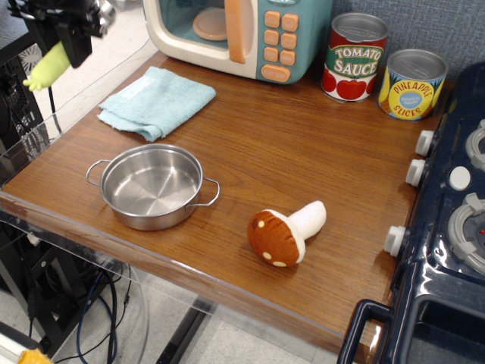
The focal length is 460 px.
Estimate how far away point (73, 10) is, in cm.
39.3
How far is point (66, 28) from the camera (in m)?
0.405
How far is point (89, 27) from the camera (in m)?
0.407
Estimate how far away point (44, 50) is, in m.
0.444
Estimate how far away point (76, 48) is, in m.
0.424
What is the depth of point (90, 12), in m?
0.390
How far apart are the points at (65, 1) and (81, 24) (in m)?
0.022
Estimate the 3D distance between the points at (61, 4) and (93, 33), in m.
0.034
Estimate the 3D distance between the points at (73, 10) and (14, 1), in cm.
7.7
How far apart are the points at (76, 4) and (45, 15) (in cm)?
4.2
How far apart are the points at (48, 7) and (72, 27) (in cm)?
2.4
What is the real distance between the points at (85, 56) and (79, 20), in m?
0.044
